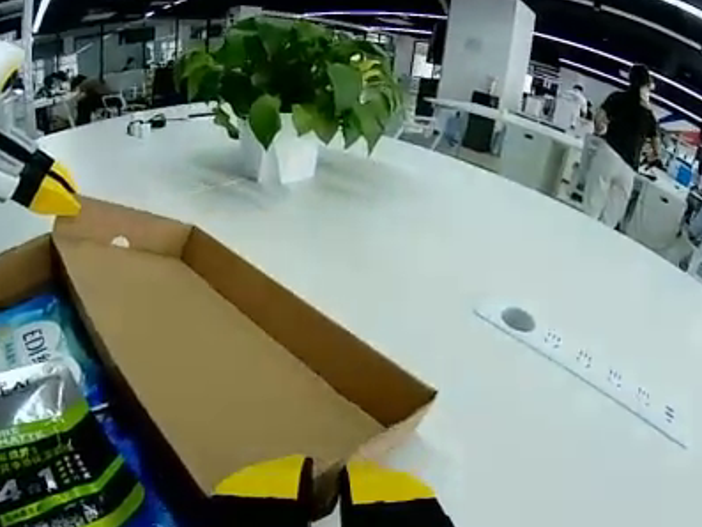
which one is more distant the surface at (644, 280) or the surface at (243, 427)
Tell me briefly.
It would be the surface at (644, 280).
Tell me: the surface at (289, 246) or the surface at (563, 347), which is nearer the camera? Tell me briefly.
I'd say the surface at (563, 347).
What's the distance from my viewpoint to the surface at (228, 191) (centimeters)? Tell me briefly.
It's roughly 57.9 centimetres from the lens.
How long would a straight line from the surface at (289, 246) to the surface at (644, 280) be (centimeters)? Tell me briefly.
It's about 61.0 centimetres.
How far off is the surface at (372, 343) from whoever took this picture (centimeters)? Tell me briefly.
Estimated at 31.4 centimetres.
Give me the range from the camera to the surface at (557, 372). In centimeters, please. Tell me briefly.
About 30.6 centimetres from the camera.
